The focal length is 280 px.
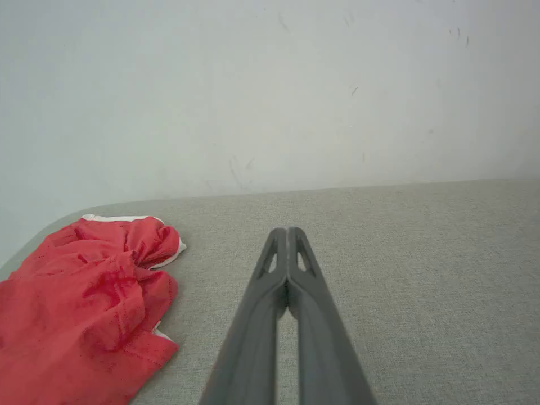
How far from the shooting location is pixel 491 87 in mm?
443

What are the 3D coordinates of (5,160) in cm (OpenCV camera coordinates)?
(-51.8, -8.3, 56.8)

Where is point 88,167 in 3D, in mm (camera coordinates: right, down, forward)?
(-358, -69, 573)

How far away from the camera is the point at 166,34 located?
1.414ft

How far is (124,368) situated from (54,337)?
57 mm

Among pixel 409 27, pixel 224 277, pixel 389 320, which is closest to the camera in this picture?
pixel 389 320

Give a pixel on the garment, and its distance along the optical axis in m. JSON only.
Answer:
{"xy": [68, 314], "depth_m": 0.225}

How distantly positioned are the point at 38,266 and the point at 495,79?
706 millimetres

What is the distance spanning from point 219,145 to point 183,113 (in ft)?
0.27

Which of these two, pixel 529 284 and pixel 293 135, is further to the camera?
pixel 293 135

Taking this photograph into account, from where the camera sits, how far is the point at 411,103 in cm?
46.9

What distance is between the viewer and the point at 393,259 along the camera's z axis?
0.916ft

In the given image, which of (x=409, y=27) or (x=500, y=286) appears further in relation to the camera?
(x=409, y=27)

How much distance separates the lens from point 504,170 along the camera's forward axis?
1.751 ft

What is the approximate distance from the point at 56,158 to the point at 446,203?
2.275ft

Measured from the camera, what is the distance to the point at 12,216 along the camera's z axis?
2.141 ft

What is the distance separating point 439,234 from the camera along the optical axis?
30.6cm

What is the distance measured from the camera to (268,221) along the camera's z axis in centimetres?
36.4
